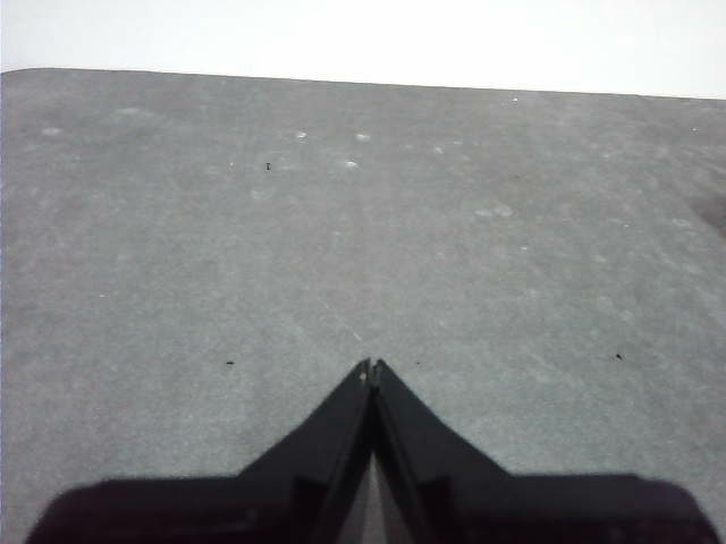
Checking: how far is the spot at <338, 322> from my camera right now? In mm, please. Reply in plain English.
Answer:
I'd say 310 mm.
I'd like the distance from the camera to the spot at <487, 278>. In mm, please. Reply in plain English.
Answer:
Its depth is about 358 mm.
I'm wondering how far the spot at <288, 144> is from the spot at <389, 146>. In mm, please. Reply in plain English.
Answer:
I get 105 mm.
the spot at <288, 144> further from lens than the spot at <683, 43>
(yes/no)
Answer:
no
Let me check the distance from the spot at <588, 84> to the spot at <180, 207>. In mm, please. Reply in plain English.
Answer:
Around 621 mm.
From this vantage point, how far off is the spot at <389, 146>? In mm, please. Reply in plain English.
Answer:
Depth: 541 mm.
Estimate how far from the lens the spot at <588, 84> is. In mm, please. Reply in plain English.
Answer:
Maybe 753 mm.
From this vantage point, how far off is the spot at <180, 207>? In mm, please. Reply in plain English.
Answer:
407 mm.
